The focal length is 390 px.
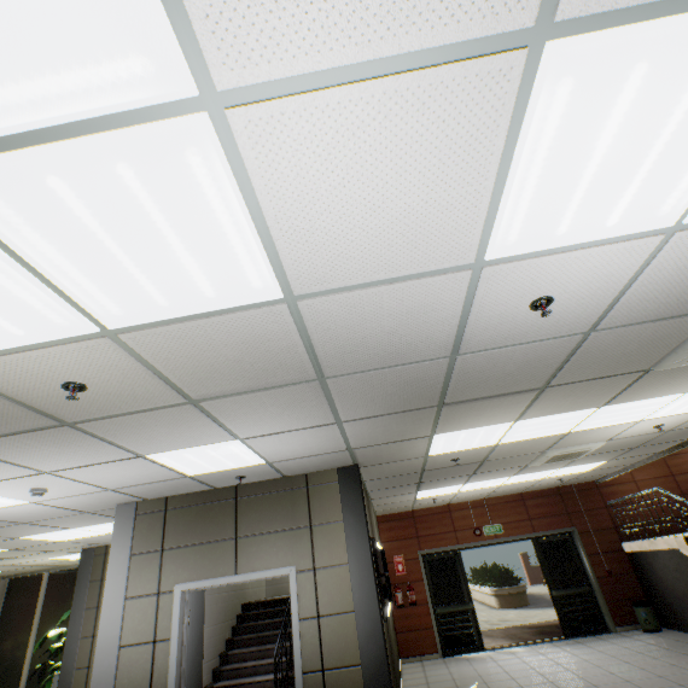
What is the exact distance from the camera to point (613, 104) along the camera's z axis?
4.52 feet

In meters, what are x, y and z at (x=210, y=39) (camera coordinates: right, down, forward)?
(-0.36, -0.82, 1.07)

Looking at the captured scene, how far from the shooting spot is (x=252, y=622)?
784 centimetres

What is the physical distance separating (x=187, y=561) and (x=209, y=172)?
518 cm

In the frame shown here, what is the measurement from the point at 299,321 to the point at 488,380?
194 centimetres

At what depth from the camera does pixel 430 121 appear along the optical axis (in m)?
1.34

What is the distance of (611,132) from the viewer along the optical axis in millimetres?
1469

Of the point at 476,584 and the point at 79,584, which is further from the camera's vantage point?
the point at 476,584

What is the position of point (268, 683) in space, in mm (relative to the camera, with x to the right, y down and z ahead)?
(-1246, 5628, 6228)

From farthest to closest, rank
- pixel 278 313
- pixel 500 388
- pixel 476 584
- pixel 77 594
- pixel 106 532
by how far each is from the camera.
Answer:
pixel 476 584
pixel 77 594
pixel 106 532
pixel 500 388
pixel 278 313

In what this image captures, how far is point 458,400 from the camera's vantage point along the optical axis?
3.68m

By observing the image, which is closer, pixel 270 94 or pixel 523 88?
pixel 270 94

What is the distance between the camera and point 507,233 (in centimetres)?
185

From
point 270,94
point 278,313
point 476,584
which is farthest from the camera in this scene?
point 476,584

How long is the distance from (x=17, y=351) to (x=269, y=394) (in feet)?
5.06

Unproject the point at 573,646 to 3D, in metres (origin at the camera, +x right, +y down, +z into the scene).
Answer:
(4.97, 6.53, 8.14)

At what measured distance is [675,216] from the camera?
75.2 inches

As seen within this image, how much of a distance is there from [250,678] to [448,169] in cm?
816

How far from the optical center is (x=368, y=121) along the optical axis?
1310 millimetres

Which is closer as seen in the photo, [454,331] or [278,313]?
[278,313]

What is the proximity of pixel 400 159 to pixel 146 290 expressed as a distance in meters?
1.29

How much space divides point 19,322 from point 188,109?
1.47m

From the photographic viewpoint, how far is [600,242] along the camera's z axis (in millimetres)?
2015
